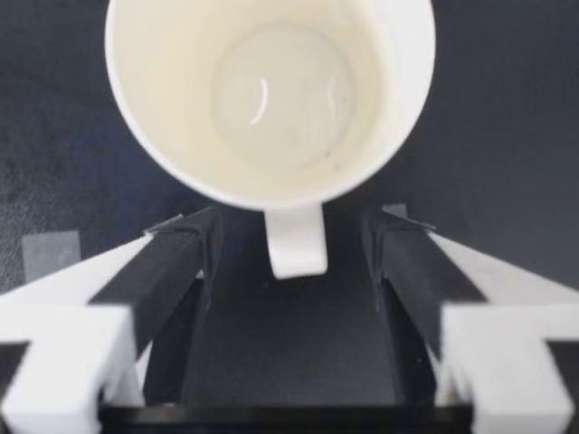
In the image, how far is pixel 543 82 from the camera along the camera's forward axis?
214 mm

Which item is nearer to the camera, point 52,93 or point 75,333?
point 75,333

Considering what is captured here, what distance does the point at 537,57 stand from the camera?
0.702 ft

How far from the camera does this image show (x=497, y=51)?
0.703 ft

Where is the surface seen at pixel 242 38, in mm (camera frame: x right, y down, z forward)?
(-15, -66, 202)

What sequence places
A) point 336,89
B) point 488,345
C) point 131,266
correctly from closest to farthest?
1. point 488,345
2. point 131,266
3. point 336,89

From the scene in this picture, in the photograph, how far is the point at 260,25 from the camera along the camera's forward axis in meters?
0.202

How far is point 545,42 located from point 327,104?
0.085m

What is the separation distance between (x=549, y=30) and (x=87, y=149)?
0.179 metres

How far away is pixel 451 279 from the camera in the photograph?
0.255ft

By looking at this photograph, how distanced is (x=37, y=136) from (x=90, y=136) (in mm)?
20

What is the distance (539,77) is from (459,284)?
0.168m

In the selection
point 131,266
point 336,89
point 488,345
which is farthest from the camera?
point 336,89

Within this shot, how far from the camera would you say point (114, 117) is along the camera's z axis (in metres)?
0.218

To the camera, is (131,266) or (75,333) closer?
(75,333)

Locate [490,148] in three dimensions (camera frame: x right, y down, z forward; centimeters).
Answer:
(7.6, -2.9, 21.6)

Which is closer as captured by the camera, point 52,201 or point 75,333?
point 75,333

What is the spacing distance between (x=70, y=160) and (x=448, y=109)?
144 mm

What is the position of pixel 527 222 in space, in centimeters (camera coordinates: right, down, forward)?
(9.1, -0.1, 21.7)

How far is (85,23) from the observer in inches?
8.50

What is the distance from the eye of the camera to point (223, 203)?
21.9cm

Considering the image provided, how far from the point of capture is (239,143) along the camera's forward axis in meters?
0.208
